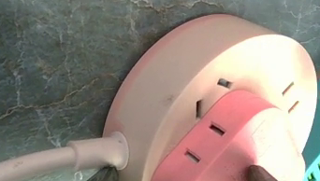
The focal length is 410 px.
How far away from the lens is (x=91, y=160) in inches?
5.28

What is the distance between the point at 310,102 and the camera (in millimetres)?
179

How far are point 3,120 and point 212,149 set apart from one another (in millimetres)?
68

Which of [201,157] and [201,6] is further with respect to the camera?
[201,6]

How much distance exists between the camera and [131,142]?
0.451 feet

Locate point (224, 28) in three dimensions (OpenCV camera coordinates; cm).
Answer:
(2.4, -2.3, 15.0)

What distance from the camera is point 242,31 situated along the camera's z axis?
148 mm

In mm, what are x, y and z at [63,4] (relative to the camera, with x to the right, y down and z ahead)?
(-29, -26, 129)

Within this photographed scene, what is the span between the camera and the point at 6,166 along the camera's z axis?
0.12 m

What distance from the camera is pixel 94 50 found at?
14.1cm

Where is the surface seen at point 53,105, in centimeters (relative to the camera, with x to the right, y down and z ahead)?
(-3.6, 0.5, 13.9)

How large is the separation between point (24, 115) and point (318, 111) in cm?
16.1

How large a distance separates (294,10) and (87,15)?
111 millimetres

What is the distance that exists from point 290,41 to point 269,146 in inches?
1.63

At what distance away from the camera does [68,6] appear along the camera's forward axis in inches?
5.12

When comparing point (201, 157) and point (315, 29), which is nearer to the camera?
point (201, 157)

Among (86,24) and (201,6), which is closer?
(86,24)

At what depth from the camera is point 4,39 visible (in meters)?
0.12

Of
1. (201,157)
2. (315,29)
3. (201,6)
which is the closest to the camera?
(201,157)

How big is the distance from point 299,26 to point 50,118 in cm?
13.5

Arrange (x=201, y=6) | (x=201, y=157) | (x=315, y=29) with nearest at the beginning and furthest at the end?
(x=201, y=157)
(x=201, y=6)
(x=315, y=29)

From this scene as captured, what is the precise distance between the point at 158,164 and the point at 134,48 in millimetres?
44

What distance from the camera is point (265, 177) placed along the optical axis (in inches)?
4.79
